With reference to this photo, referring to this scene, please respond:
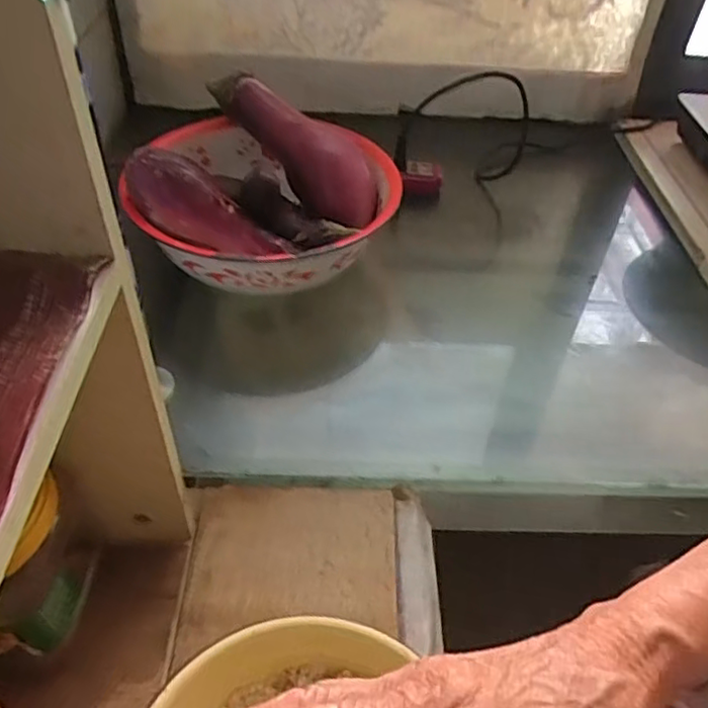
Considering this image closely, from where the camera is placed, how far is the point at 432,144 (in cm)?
104.0

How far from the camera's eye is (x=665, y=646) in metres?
0.23

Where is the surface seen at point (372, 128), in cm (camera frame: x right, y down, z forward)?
(3.0, -36.0, 102.7)

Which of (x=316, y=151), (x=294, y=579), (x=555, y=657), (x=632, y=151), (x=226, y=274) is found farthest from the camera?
(x=632, y=151)

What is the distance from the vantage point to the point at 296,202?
0.73 metres

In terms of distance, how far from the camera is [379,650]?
1.531ft

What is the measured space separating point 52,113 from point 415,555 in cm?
46.9

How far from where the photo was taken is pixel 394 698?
0.21 m

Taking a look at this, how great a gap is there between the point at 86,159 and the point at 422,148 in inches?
31.94

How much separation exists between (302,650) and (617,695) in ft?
1.01

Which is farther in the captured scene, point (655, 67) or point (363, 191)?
point (655, 67)

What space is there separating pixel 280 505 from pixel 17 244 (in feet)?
1.17

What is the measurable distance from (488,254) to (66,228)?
2.528 feet

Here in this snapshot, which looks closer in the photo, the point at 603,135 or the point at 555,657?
the point at 555,657

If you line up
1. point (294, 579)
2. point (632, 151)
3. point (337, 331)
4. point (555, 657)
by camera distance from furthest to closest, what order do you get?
point (632, 151) > point (337, 331) > point (294, 579) > point (555, 657)

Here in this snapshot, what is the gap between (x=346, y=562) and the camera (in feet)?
1.89

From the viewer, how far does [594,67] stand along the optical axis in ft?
3.01

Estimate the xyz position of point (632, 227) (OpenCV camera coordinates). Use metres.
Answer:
(0.785, -0.357, 1.808)

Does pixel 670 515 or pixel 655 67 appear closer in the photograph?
pixel 670 515

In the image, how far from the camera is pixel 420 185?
83.9 cm

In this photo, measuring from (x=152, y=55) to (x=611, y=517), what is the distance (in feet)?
2.79

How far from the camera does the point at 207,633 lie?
1.723 ft

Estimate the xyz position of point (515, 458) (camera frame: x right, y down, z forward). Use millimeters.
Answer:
(170, 110, 676)
